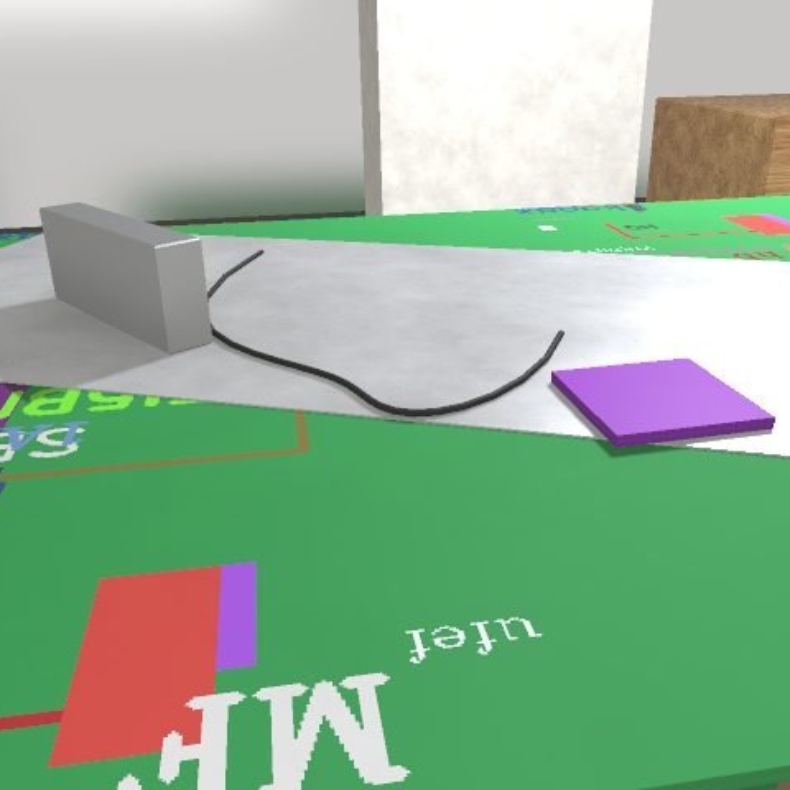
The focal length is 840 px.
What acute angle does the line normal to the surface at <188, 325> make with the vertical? 90°
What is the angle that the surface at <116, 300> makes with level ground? 90°
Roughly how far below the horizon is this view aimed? 24°
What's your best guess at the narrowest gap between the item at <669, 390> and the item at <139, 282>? 16 cm
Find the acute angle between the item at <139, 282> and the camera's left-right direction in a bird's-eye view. 47°
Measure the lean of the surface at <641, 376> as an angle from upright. 90°
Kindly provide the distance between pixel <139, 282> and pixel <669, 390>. 24 cm
